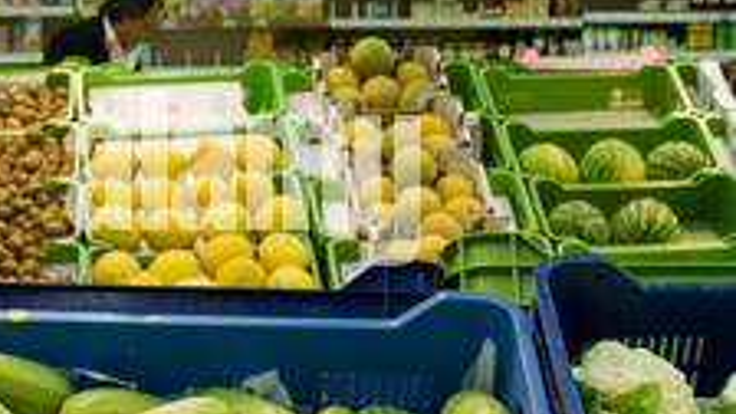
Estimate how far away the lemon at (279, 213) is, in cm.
439.1
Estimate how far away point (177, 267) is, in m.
4.203
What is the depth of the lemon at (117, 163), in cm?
474.6
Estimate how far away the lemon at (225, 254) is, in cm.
424.6
